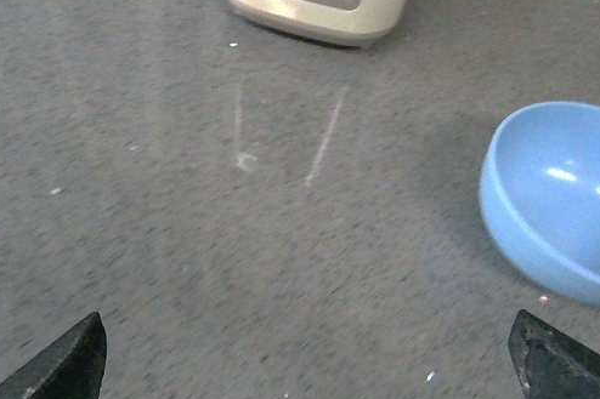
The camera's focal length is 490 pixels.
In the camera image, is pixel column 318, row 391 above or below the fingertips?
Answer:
Below
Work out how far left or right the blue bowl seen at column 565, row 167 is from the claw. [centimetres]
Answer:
Right by 20.2 cm
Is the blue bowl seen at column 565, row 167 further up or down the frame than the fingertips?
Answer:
Up
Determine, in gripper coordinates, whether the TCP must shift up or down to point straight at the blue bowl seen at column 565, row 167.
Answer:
Down
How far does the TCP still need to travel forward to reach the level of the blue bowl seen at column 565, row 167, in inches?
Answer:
~9.0 in
